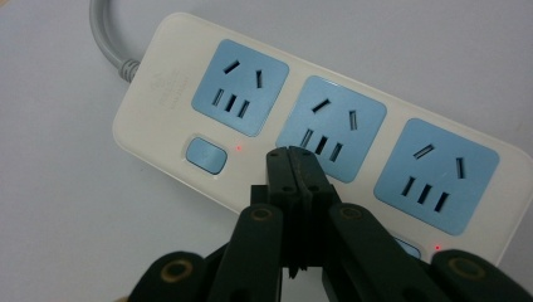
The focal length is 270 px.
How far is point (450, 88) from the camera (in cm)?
13.0
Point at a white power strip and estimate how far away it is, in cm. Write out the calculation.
Pixel: (314, 126)
Edge pixels: (133, 81), (514, 233)
Size in the image = √((514 - 133)² + (233 - 81)²) = 410 px
Actual size ≈ 16.4 cm
Distance from the camera = focal length · actual size / size in the image = 270 · 16.4 / 410 = 10.8 cm
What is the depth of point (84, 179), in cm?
16.0
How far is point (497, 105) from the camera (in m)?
0.126
